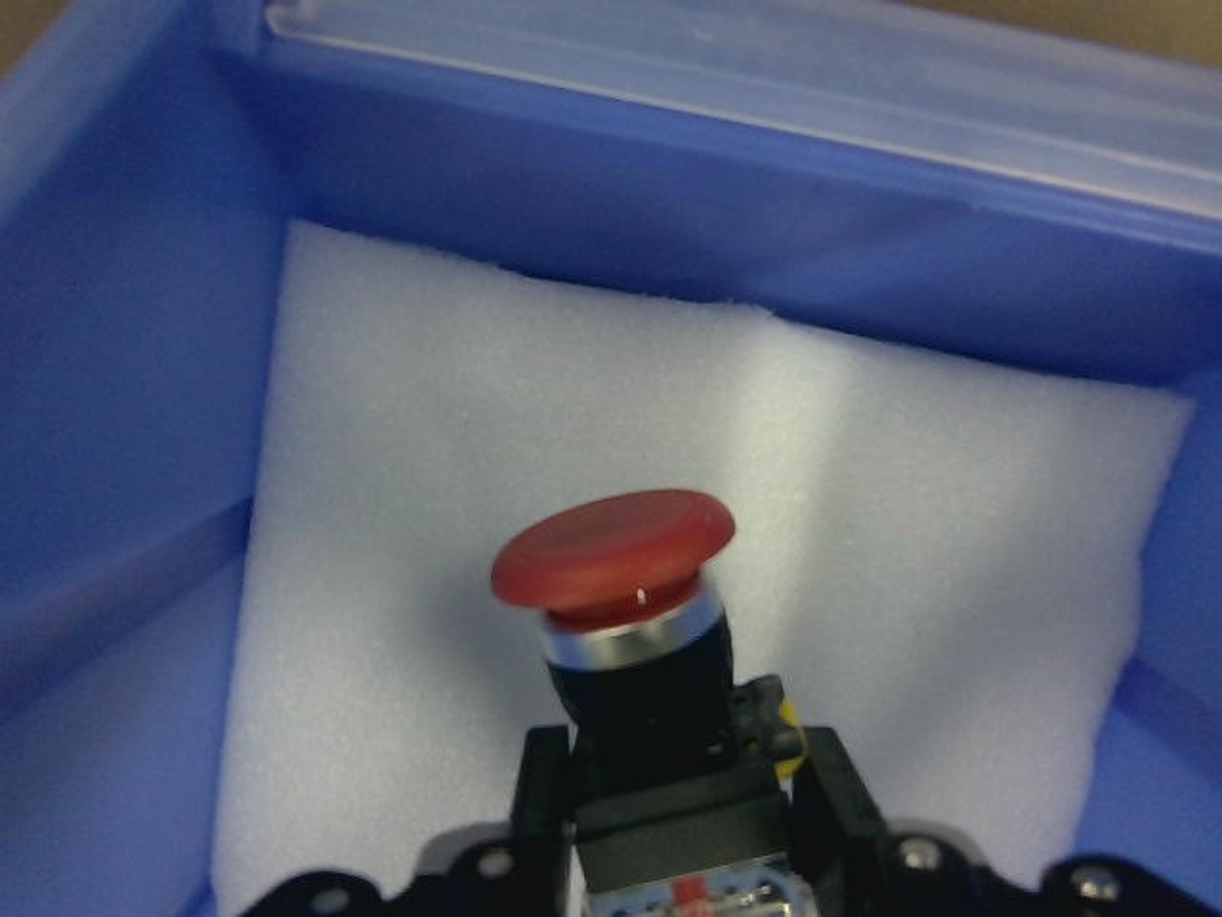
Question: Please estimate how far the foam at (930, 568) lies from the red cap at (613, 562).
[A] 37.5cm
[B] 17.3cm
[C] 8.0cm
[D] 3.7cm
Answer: C

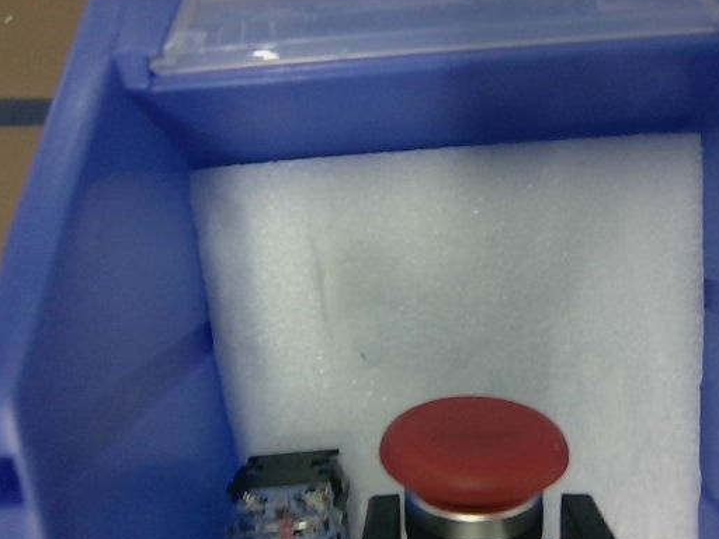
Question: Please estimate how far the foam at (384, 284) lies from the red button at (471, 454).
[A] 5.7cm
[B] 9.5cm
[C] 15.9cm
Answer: B

